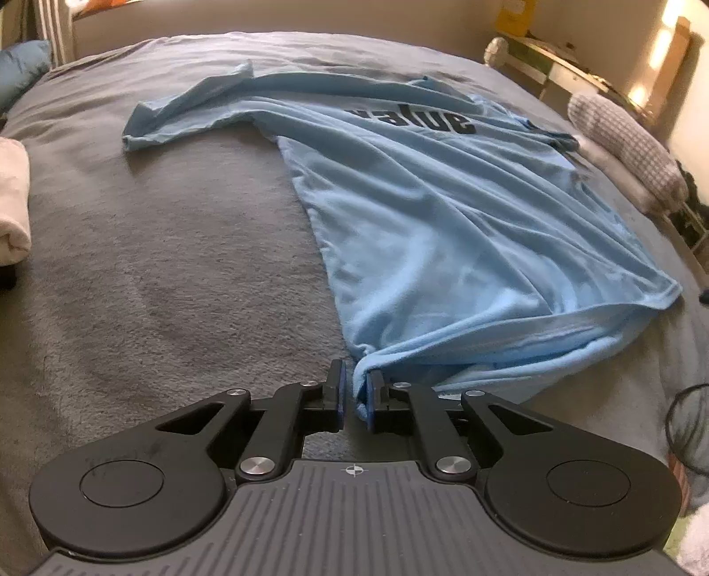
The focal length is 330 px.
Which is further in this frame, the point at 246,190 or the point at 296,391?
the point at 246,190

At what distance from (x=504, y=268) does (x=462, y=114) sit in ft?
1.054

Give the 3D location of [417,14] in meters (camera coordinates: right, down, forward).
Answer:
(0.314, -1.404, 1.218)

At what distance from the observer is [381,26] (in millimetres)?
1244

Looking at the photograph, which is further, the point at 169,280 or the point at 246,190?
the point at 246,190

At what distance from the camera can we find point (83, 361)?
13.7cm

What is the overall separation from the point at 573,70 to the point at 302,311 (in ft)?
5.276

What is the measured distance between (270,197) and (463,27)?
1.844 m

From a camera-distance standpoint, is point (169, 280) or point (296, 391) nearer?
point (296, 391)

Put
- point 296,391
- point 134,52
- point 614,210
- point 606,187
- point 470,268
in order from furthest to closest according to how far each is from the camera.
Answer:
point 134,52, point 606,187, point 614,210, point 470,268, point 296,391

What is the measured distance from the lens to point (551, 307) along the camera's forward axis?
8.54 inches

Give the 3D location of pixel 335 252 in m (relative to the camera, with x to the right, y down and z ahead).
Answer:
(-0.013, -0.026, 0.209)

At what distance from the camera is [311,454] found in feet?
0.469

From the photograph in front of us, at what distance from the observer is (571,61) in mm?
1089

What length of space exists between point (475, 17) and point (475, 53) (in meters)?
0.226

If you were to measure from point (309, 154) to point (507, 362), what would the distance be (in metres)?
0.227

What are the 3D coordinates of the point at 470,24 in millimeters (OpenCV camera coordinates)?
(626, -1459, 1283)

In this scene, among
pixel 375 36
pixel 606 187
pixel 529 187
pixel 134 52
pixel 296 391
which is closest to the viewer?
pixel 296 391

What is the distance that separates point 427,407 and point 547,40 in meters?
2.129

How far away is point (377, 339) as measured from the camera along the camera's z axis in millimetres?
176

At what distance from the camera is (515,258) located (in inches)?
9.29

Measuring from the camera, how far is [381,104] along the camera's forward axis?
15.00 inches

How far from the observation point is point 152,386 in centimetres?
14.3
